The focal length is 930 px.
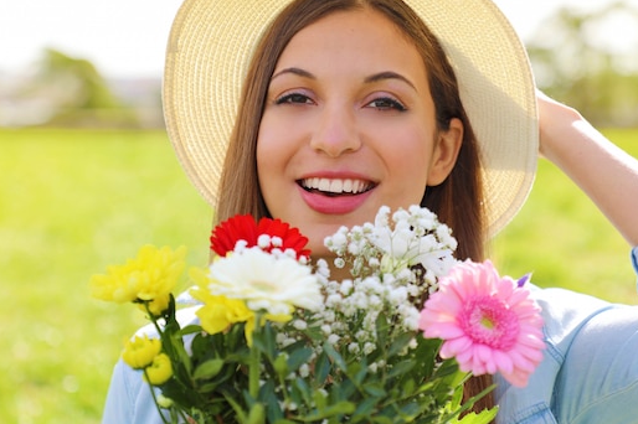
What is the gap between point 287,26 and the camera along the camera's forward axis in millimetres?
2271

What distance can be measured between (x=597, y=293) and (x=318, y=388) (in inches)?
234

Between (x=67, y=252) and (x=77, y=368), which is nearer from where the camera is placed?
(x=77, y=368)

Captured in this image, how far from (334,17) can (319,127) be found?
1.03ft

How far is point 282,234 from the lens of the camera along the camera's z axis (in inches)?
51.7

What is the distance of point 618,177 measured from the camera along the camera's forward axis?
2.08 metres

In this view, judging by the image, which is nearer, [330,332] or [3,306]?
[330,332]

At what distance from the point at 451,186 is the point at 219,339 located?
4.35ft

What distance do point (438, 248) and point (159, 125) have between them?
2195 centimetres

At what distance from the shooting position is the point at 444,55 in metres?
2.42

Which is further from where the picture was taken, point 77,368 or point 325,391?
point 77,368

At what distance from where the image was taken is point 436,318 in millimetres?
1171

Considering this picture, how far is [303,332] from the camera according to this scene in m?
1.26

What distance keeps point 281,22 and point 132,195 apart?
9.60 meters

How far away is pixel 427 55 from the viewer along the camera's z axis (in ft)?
7.57

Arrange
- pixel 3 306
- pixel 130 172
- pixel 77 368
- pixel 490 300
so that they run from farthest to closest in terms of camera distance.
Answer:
pixel 130 172
pixel 3 306
pixel 77 368
pixel 490 300

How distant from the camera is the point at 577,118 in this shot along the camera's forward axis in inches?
89.9

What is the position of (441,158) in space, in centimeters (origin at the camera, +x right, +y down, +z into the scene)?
(31, -14, 237)

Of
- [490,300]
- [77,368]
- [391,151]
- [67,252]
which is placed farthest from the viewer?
[67,252]

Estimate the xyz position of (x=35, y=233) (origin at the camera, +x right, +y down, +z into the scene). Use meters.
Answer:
(-3.08, 0.24, 10.10)

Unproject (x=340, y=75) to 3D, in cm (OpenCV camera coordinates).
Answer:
(5, -31, 208)

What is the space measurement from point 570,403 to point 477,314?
3.42ft

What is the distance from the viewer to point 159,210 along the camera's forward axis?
34.5ft
